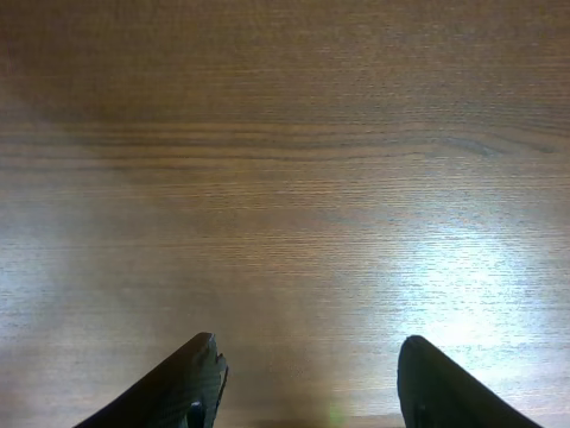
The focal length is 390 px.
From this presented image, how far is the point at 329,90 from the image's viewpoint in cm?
29.2

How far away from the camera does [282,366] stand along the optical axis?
1.261 ft

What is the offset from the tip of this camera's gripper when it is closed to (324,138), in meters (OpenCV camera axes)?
(0.027, -0.094, 0.210)

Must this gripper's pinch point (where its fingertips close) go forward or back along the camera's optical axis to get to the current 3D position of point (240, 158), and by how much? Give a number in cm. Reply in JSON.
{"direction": "forward", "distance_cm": 21.9}

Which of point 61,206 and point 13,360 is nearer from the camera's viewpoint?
point 61,206

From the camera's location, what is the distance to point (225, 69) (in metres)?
0.291

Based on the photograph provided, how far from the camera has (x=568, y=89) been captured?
284 mm

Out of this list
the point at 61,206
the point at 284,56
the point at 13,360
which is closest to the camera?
the point at 284,56

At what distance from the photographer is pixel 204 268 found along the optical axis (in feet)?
1.146

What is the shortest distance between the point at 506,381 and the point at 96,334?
413 mm

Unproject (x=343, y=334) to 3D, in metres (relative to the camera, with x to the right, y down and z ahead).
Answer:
(0.057, 0.116, 0.369)

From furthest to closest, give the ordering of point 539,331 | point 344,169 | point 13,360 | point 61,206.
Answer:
point 13,360
point 539,331
point 61,206
point 344,169

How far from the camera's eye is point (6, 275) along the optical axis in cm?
35.9

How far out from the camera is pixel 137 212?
33.3 centimetres

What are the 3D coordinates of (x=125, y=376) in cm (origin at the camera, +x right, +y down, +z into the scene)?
(-16.0, 16.3, 39.5)

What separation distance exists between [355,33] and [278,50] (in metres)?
0.058

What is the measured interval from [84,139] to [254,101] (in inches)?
5.46

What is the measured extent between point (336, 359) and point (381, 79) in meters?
0.264

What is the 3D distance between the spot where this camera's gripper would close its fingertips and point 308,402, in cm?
34.6

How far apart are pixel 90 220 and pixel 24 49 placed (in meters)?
0.137

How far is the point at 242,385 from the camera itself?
0.394 meters

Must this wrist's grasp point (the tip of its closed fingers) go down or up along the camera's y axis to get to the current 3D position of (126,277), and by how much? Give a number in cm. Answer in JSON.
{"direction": "down", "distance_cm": 2.3}

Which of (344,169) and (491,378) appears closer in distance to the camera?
(344,169)

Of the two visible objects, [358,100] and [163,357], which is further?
[163,357]

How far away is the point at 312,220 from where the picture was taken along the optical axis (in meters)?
0.329

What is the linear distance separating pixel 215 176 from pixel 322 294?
0.143 metres

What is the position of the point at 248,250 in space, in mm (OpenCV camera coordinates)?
(-31, 32, 341)
